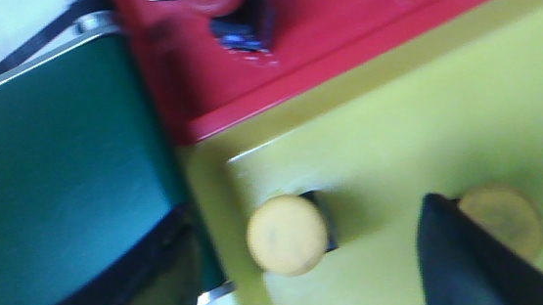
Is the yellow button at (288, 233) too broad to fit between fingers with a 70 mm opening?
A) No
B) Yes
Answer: A
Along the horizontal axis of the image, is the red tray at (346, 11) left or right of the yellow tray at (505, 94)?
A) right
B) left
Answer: B
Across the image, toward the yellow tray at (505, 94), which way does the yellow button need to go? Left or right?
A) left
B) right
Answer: B
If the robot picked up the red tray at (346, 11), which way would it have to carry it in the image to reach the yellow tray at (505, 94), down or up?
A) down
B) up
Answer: A
